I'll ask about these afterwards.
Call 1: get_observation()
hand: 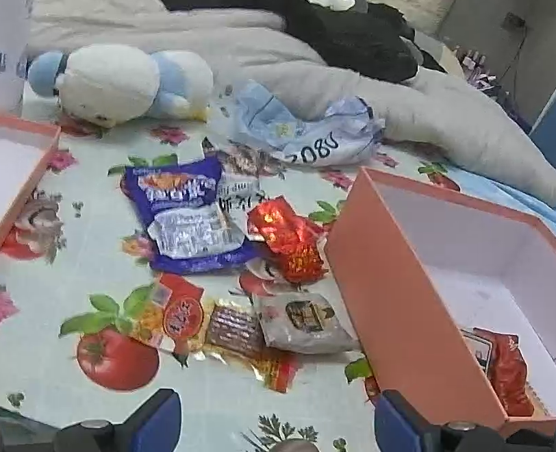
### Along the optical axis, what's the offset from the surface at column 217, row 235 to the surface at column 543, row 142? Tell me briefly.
About 138.4 centimeters further away.

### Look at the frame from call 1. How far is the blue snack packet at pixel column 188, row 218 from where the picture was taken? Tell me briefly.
Looks like 52.1 centimeters.

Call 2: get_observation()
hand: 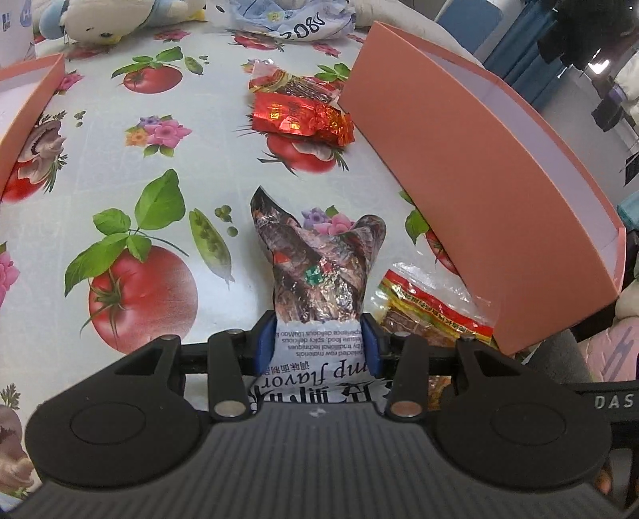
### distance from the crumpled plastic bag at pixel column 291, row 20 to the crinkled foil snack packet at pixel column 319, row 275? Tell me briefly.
Estimated: 43.6 centimeters.

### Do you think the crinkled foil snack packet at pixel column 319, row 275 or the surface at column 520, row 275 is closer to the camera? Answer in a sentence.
That would be the crinkled foil snack packet at pixel column 319, row 275.

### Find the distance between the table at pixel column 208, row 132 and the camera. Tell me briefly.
22.8 centimeters, roughly.

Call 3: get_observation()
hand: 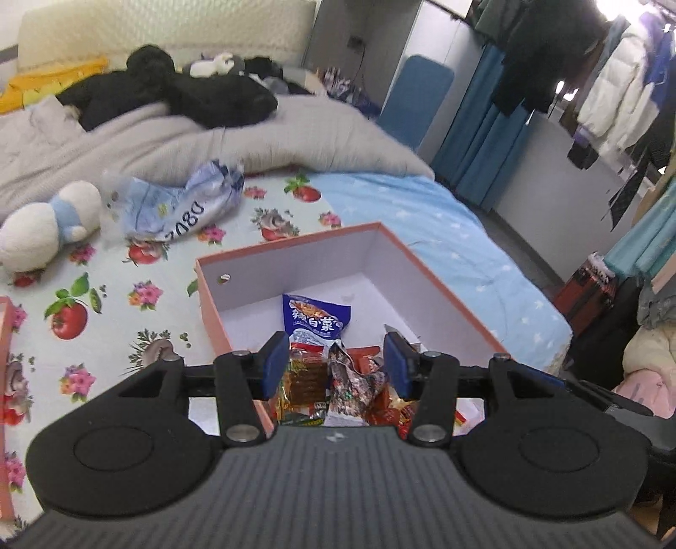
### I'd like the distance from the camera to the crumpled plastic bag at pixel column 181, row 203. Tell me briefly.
Approximately 49.1 centimeters.

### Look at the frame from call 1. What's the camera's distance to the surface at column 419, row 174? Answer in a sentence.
I'd say 89.7 centimeters.

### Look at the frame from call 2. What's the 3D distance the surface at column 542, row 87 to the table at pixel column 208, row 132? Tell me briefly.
Close to 235.5 centimeters.

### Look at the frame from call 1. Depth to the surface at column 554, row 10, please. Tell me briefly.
Close to 188.5 centimeters.

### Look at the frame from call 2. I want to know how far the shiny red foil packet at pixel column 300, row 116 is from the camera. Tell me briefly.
Around 26.1 centimeters.

